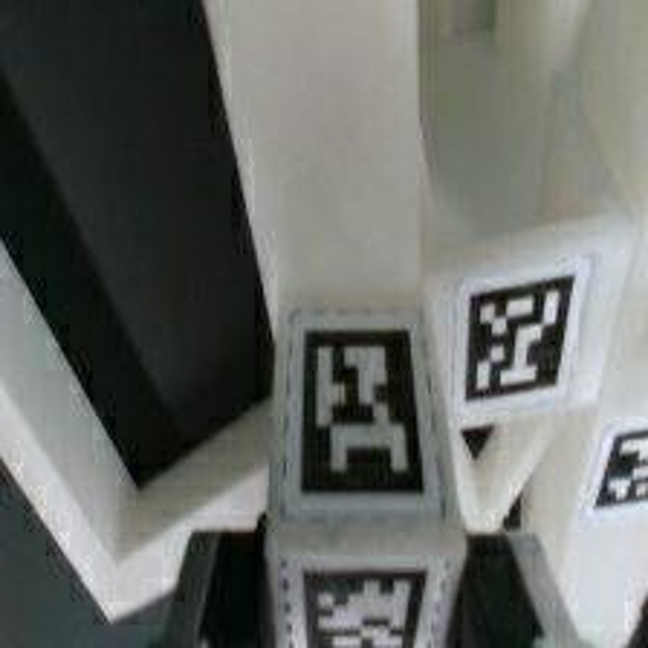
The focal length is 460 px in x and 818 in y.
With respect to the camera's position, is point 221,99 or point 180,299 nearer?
point 221,99

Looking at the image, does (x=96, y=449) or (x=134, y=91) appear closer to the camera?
(x=134, y=91)

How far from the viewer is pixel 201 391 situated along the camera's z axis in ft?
0.76

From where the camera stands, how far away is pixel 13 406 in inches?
7.47

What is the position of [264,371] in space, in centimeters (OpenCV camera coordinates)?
(-3.1, 1.5, 22.5)

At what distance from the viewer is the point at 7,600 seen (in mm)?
281

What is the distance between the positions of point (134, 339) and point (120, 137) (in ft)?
0.19

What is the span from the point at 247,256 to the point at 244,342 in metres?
0.03

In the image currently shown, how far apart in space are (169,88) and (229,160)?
28 millimetres

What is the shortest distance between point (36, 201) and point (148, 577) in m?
0.11

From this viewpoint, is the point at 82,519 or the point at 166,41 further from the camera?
the point at 82,519

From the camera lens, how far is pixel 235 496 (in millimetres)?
205

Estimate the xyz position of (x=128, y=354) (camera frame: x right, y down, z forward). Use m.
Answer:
(-0.098, 0.010, 0.224)

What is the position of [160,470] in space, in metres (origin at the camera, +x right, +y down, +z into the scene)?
(-0.090, 0.046, 0.245)

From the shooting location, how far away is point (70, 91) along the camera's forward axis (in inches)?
7.29

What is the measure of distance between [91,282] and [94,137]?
0.04 metres

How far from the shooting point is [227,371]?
0.23 metres

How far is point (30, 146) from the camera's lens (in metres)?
0.19

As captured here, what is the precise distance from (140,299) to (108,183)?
33 mm

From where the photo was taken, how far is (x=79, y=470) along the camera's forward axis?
0.22m

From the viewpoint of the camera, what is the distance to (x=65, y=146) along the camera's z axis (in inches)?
7.56
